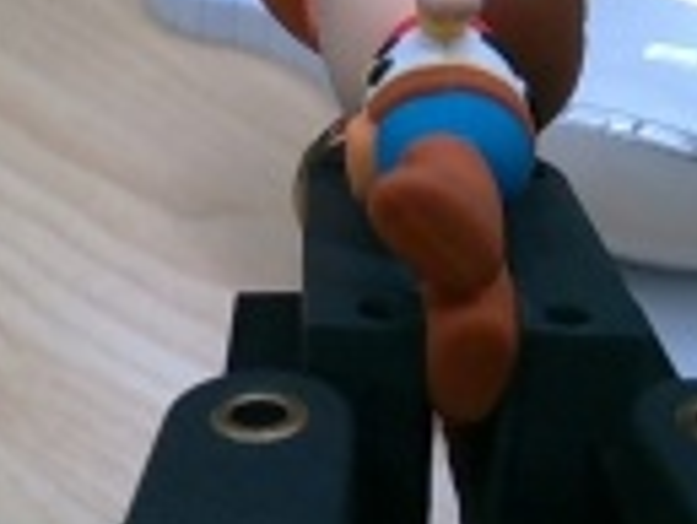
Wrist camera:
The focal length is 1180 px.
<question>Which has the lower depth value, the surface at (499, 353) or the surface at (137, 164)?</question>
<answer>the surface at (499, 353)</answer>
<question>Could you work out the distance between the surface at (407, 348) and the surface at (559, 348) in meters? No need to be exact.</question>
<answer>0.01 metres</answer>
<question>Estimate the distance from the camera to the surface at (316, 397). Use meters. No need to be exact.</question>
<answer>0.07 metres</answer>
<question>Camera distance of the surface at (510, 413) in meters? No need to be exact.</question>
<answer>0.08 metres</answer>
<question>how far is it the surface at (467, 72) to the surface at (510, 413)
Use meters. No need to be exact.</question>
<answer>0.03 metres</answer>
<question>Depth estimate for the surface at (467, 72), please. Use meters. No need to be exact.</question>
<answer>0.09 metres</answer>
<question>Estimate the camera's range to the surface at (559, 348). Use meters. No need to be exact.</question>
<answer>0.08 metres</answer>
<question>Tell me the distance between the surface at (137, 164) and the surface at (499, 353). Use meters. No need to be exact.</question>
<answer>0.23 metres</answer>
